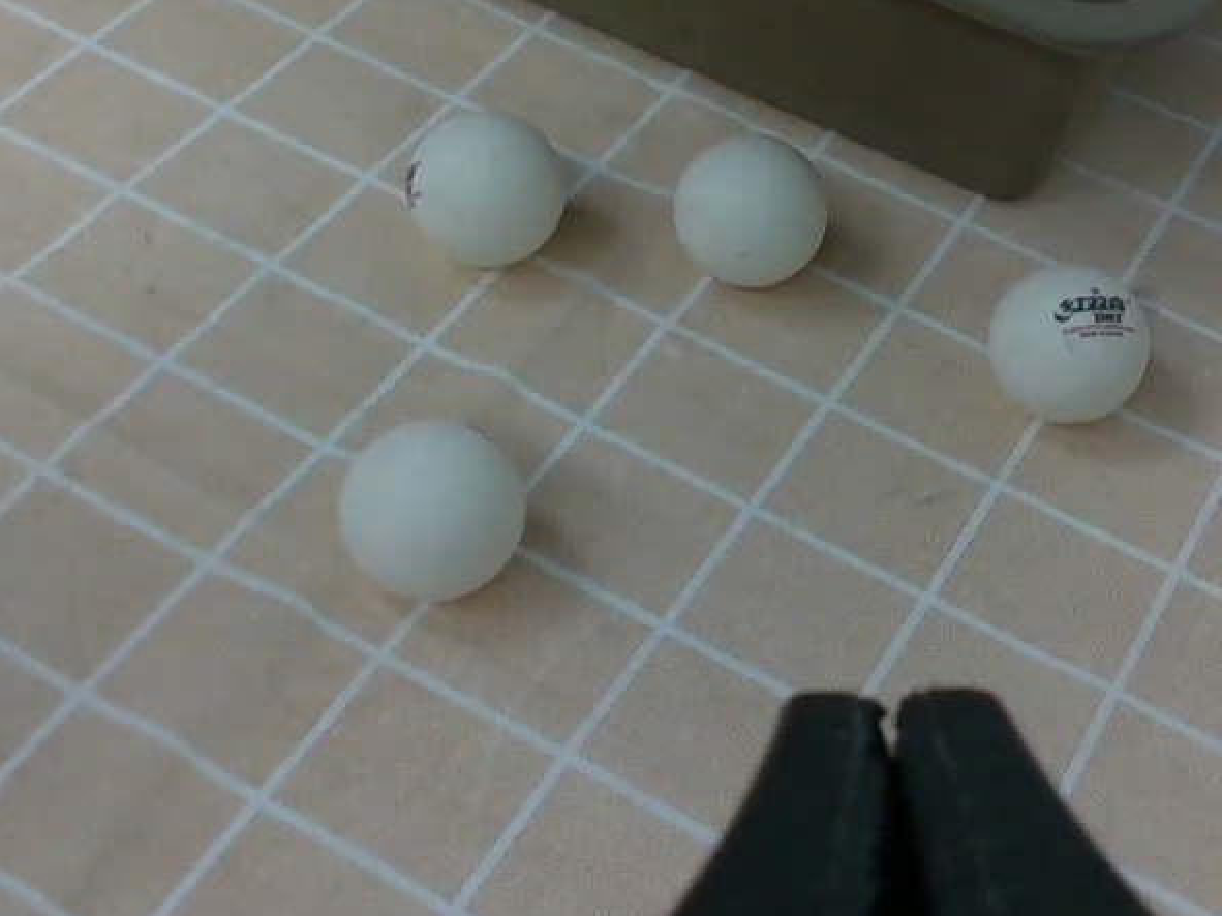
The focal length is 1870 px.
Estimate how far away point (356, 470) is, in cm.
40.8
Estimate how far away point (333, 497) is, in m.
0.44
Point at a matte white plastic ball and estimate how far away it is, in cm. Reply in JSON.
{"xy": [429, 489], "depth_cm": 40.1}
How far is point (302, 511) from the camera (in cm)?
43.6
